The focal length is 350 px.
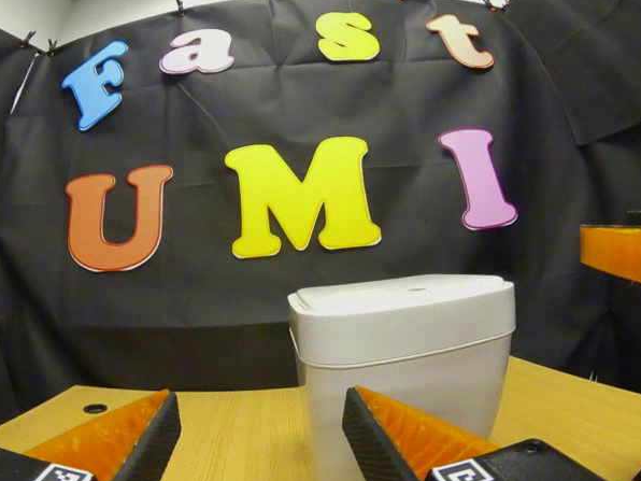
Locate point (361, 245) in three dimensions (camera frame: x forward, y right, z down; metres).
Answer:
(0.740, 0.090, 0.013)

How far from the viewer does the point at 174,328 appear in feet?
2.155

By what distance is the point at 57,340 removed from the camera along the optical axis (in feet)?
2.003

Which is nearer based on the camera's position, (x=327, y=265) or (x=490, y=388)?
(x=490, y=388)

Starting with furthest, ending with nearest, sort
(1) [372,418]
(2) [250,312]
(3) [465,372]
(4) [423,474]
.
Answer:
(2) [250,312] → (3) [465,372] → (1) [372,418] → (4) [423,474]

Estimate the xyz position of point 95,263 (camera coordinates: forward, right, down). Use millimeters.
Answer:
(659, -509, 55)

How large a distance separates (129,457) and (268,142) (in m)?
0.763

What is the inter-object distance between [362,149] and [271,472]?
0.734 metres

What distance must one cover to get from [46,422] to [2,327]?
37.5 cm

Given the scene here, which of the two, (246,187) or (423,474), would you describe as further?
(246,187)

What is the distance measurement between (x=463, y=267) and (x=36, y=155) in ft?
3.664

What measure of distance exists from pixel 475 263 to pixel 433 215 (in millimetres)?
166

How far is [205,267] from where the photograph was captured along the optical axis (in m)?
0.694

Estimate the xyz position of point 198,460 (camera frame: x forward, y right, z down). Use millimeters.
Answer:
(367, -157, 351)

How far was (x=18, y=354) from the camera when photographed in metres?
0.569

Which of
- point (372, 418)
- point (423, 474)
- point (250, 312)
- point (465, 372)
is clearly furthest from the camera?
point (250, 312)

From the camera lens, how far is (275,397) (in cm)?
62.2

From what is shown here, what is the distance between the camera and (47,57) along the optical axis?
678mm

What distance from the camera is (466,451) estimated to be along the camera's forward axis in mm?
87

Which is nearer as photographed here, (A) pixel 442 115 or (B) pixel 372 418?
(B) pixel 372 418

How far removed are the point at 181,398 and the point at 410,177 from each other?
74.7cm

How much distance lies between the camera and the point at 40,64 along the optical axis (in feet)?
2.178

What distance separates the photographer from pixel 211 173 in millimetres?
725
